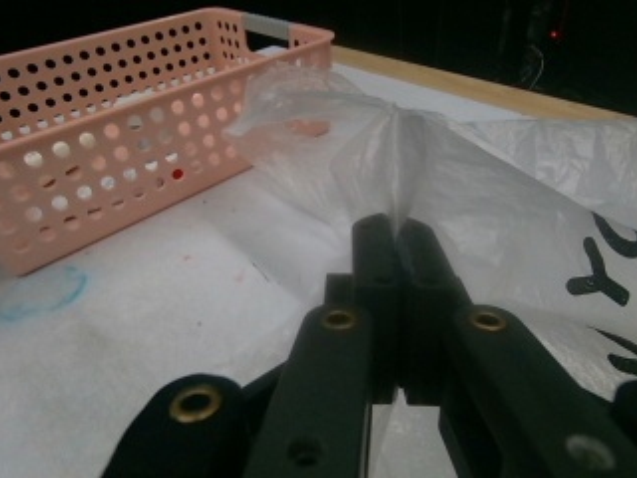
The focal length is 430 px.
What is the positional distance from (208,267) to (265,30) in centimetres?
26.4

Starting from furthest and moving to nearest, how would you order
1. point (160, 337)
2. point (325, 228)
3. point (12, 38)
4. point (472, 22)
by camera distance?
point (472, 22)
point (12, 38)
point (325, 228)
point (160, 337)

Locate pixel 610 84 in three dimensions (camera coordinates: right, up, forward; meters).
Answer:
(1.084, 0.574, 1.514)

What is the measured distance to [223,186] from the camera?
1.118 feet

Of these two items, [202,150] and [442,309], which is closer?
[442,309]

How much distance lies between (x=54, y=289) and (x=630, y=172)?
14.28 inches

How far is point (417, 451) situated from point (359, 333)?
12.0cm

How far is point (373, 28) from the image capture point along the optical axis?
1.377 meters

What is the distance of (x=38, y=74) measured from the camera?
409mm

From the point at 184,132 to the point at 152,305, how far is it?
0.412 feet

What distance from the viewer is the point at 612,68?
149.4 centimetres

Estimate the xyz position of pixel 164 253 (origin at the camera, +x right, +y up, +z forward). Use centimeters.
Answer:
(-9.8, -1.0, 28.6)

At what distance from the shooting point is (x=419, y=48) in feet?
4.995

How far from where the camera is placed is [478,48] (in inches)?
59.00

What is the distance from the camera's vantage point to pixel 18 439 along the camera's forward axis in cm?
19.7

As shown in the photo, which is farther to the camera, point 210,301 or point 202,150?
point 202,150

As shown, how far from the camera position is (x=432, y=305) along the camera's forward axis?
0.251 feet
